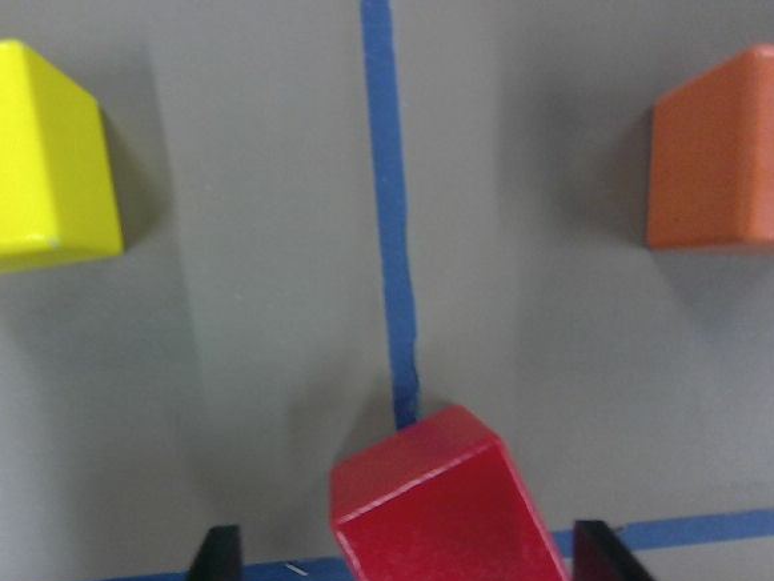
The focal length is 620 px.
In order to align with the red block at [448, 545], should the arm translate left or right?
Right.

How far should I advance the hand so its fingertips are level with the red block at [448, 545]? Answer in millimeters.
11 mm.

